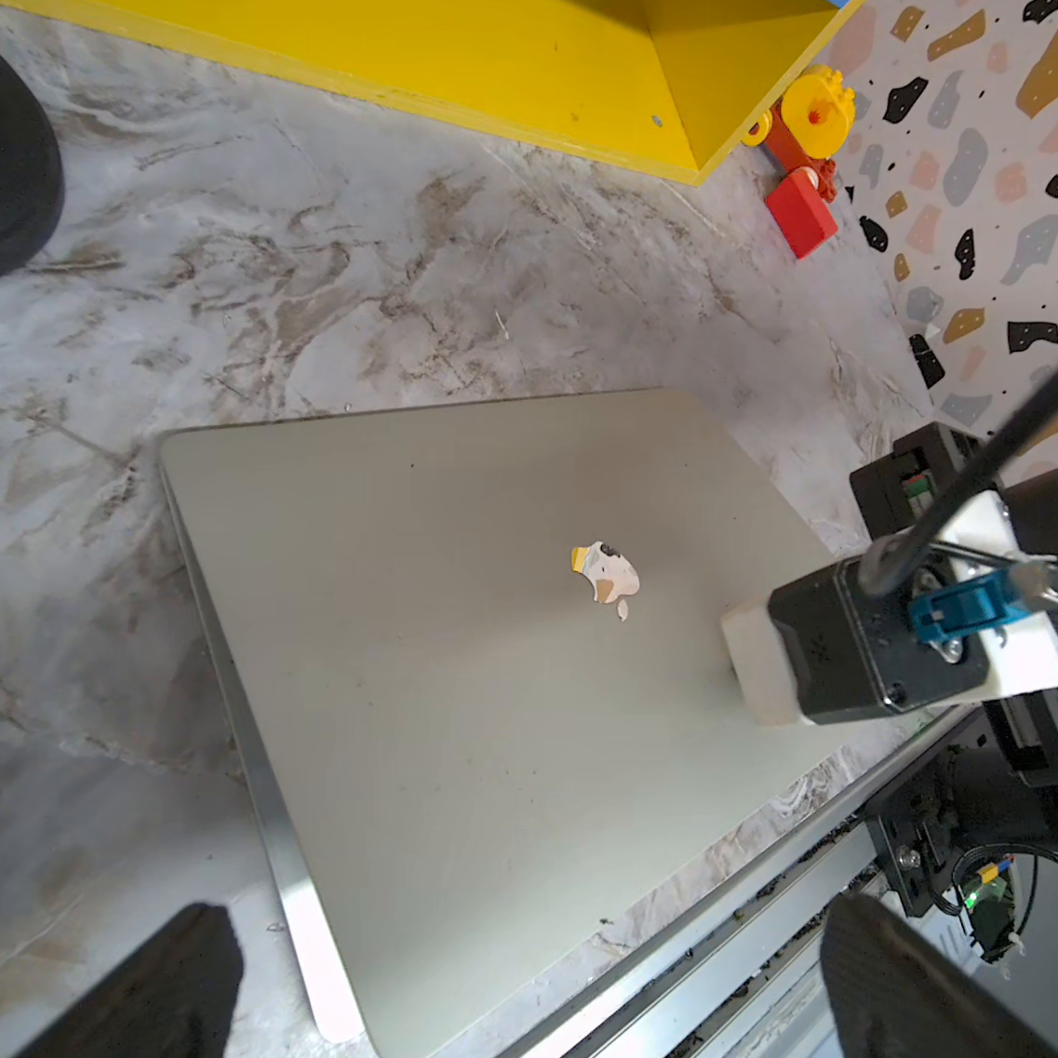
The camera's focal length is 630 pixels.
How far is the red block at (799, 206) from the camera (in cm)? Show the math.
True size: about 5.7 cm
Edges: (785, 180), (820, 243)
Size in pixels = sqrt((820 - 785)^2 + (243 - 180)^2) = 72 px
Distance = focal length * true size / size in pixels = 630 * 5.7 / 72 = 49.9 cm
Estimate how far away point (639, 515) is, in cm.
27.8
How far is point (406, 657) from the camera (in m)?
0.194
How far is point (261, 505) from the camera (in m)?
0.211
